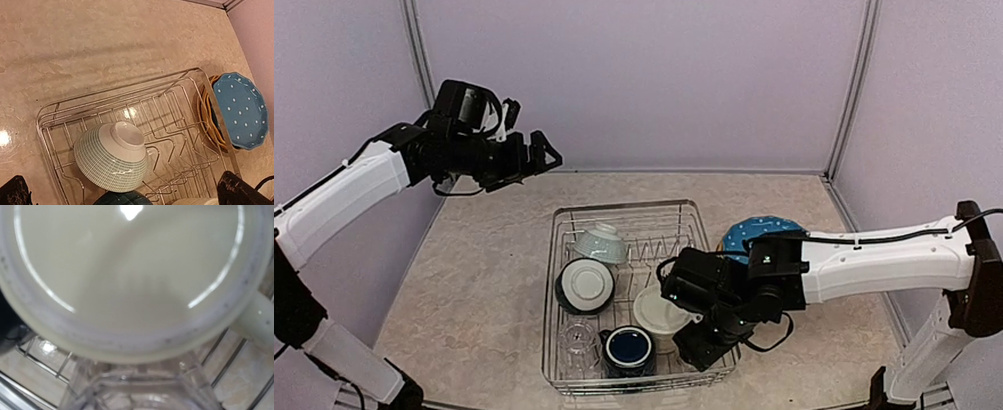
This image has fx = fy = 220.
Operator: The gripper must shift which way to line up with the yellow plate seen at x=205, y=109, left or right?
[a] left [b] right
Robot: [b] right
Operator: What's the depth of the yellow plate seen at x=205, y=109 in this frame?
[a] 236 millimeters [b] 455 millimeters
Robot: [b] 455 millimeters
